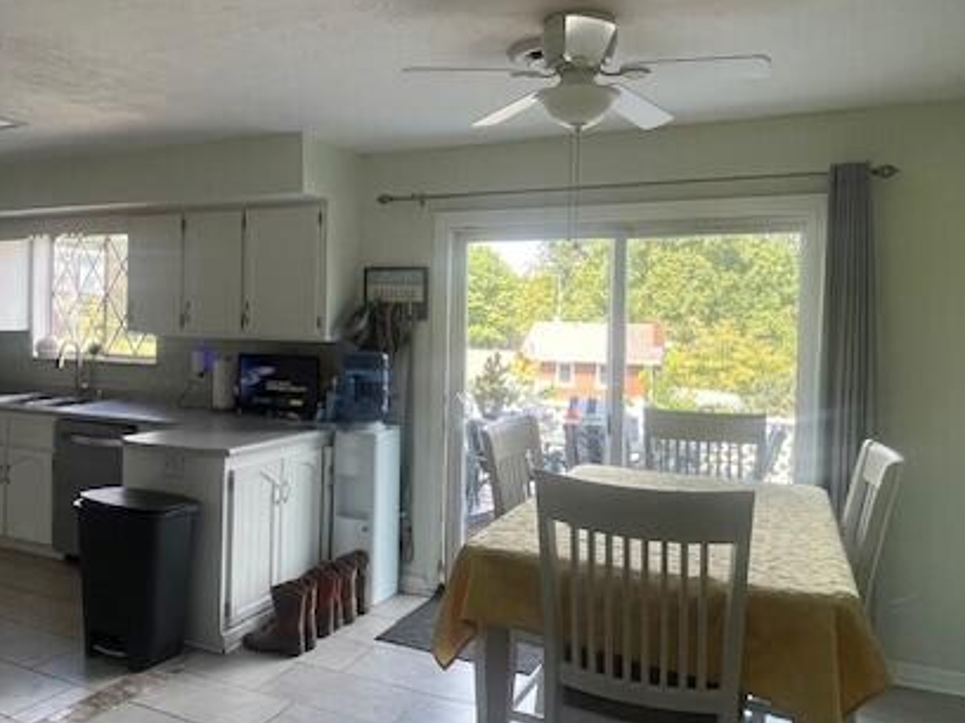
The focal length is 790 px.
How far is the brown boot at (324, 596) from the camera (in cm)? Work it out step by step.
Endpoints: (321, 563), (330, 634)
Actual size: about 33.0 cm
Size in pixels = sqrt((330 - 321)^2 + (634 - 563)^2) = 72 px
Distance from the camera = focal length * actual size / size in pixels = 790 * 33.0 / 72 = 362.1 cm
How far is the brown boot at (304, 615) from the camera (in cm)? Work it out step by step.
Endpoints: (302, 576), (312, 649)
Actual size: about 32.8 cm
Size in pixels = sqrt((312 - 302)^2 + (649 - 576)^2) = 74 px
Distance from the camera = focal length * actual size / size in pixels = 790 * 32.8 / 74 = 350.2 cm
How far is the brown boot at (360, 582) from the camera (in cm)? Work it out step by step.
Endpoints: (357, 549), (366, 614)
Actual size: about 32.2 cm
Size in pixels = sqrt((366 - 357)^2 + (614 - 549)^2) = 66 px
Distance from the camera = focal length * actual size / size in pixels = 790 * 32.2 / 66 = 385.4 cm
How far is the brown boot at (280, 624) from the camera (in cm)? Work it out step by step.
Endpoints: (291, 579), (291, 657)
Actual size: about 33.8 cm
Size in pixels = 657 - 579 = 78 px
Distance from the camera = focal length * actual size / size in pixels = 790 * 33.8 / 78 = 342.3 cm
